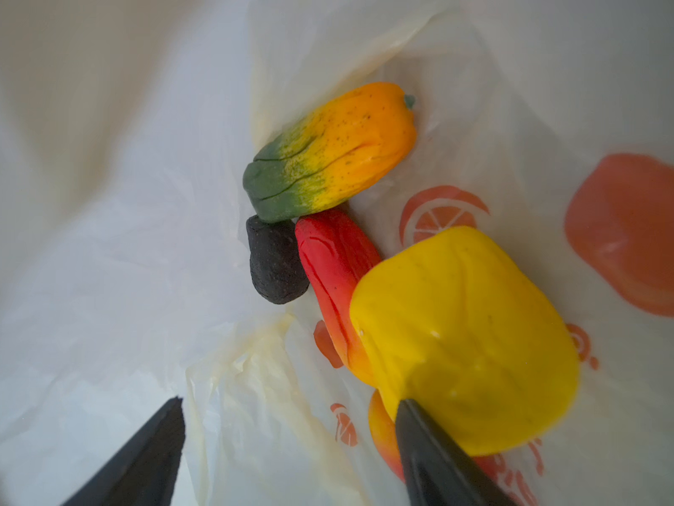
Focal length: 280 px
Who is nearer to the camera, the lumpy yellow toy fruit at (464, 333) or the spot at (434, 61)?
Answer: lumpy yellow toy fruit at (464, 333)
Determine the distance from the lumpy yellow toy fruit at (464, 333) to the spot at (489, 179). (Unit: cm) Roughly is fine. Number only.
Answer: 7
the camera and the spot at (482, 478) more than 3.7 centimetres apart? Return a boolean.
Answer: true
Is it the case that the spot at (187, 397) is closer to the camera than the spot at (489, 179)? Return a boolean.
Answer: false
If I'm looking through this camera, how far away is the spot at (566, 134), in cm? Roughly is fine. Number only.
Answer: 11
